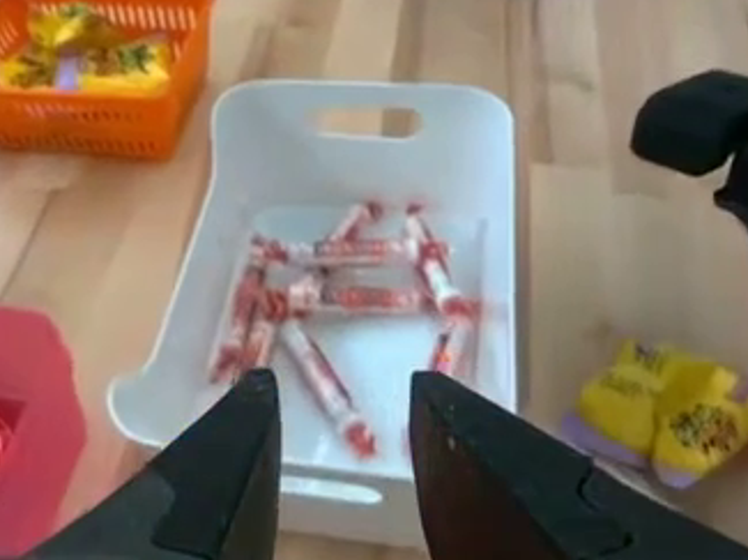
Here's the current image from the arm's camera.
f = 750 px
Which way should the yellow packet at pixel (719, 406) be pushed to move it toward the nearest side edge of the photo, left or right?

Right

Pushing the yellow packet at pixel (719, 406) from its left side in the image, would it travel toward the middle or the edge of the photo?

The edge

